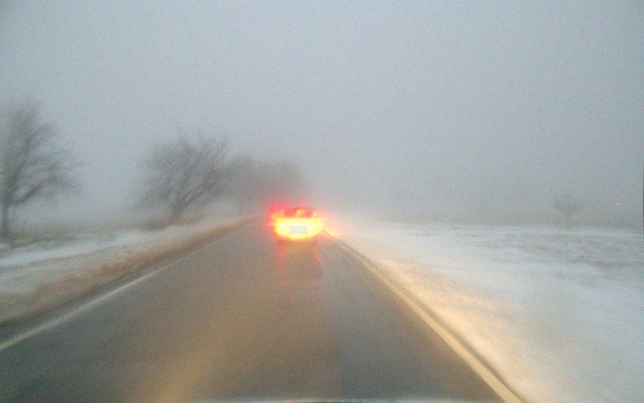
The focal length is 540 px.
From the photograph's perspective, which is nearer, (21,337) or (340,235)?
(21,337)

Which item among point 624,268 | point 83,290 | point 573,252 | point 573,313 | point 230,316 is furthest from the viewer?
point 573,252

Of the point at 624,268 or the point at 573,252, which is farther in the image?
the point at 573,252

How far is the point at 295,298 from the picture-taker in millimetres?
8576

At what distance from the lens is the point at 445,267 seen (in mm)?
13802

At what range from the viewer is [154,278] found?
1112 centimetres

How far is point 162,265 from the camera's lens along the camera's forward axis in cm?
1381

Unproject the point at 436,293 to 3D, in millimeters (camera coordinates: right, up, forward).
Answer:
(1815, -1505, 9003)

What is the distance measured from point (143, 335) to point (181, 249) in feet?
40.4

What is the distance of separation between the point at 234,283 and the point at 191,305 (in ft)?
7.57

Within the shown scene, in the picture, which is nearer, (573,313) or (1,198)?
(573,313)

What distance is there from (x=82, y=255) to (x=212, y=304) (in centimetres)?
1053

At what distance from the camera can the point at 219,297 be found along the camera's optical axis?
28.9ft

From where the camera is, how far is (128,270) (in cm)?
1287

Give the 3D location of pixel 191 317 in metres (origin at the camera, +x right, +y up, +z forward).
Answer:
(-1.84, -1.53, 7.31)

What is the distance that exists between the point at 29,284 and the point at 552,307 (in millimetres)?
9265

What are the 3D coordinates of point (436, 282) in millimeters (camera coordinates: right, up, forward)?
(2163, -1597, 10735)

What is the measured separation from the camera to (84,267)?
1266 cm

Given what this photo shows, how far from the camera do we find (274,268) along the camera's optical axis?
1284 centimetres

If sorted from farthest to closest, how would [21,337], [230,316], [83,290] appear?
1. [83,290]
2. [230,316]
3. [21,337]

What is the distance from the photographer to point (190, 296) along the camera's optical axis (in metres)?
8.86

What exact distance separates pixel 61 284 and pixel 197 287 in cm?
256

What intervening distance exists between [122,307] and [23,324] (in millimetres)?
1317
